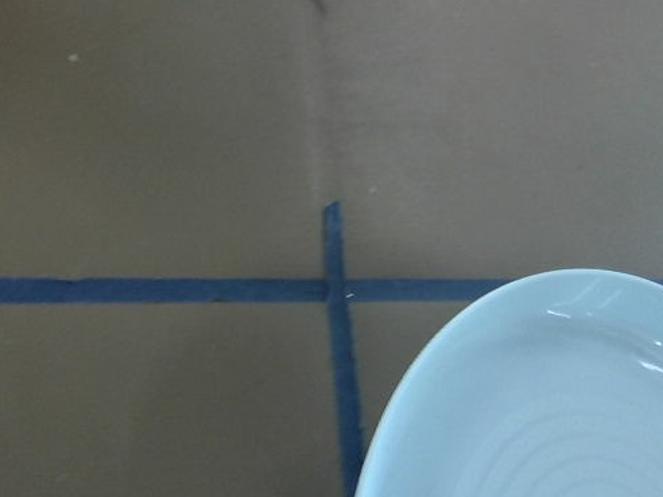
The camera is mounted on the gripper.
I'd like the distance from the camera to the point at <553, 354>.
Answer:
Approx. 8.3 in
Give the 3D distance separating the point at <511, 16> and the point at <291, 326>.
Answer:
Approx. 9.0 in
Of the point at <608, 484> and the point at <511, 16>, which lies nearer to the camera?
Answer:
The point at <608, 484>
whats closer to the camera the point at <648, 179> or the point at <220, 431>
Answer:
The point at <220, 431>
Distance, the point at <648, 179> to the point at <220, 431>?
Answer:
Approx. 10.1 in
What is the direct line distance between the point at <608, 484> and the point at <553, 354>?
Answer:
Approx. 1.8 in
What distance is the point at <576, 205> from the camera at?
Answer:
Approx. 12.3 in
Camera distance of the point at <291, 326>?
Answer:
Approx. 9.5 in
